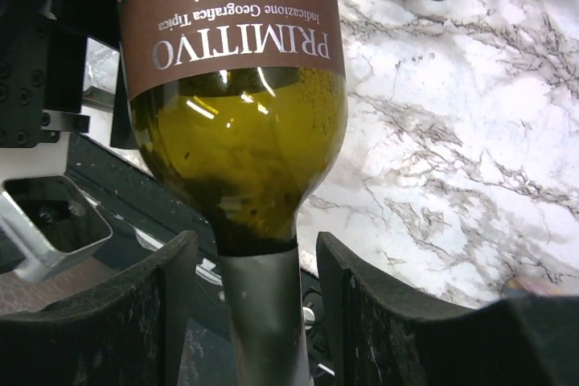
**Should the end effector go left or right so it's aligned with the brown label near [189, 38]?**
left

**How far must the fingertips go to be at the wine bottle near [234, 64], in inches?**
3.0 in

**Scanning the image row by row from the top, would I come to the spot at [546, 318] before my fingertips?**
no

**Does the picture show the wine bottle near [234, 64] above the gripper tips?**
yes

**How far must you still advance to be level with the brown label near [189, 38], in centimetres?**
1.4 cm

